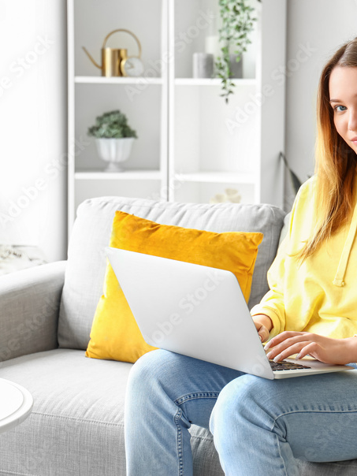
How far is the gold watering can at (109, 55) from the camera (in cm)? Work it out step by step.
Opposite edges: (81, 48), (141, 48)
Real size ≈ 27.8 cm
Apparent size = 141 - 81 = 60 px
Focal length ≈ 780 px
Depth = focal length * real size / apparent size = 780 * 27.8 / 60 = 361.4 cm
